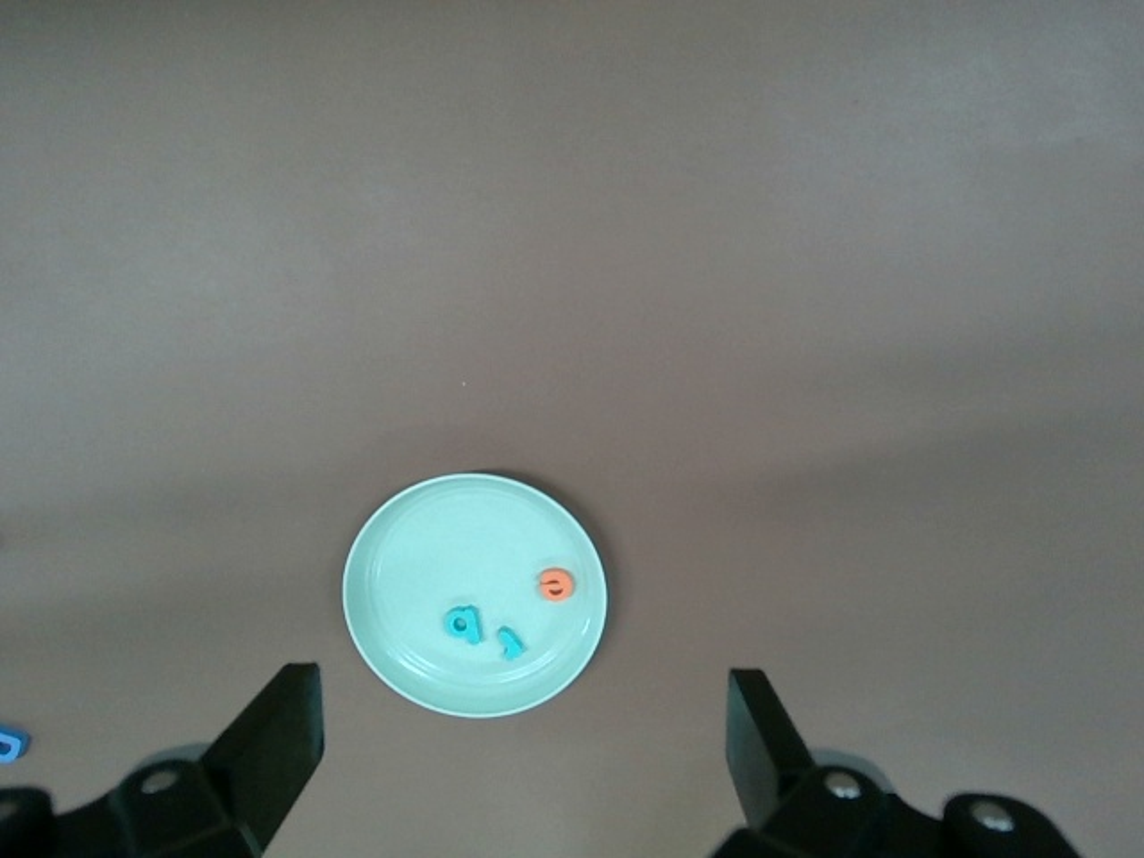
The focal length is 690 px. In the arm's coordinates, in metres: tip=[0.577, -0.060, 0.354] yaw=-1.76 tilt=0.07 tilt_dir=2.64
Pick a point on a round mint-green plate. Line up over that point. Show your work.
Round mint-green plate: at (454, 553)
Where the gripper would land: (567, 424)
Error right in the picture ≈ -0.088 m
Error up in the picture ≈ -0.100 m
Picture right, in the arm's axes = (cos(yaw), sin(yaw)) = (cos(-1.76), sin(-1.76)) = (-0.188, -0.982)
Picture up, in the arm's axes = (-sin(yaw), cos(yaw)) = (0.982, -0.188)
Move = error right × picture right + error up × picture up = -0.088 × (-0.188, -0.982) + (-0.100) × (0.982, -0.188) = (-0.082, 0.105) m
Target = tip + move = (0.577, -0.060) + (-0.082, 0.105) = (0.495, 0.045) m
Length of the move = √((-0.082)² + 0.105²) = 0.133 m
Lined up already (within 0.02 m)? 0.133 ≥ 0.02, so no
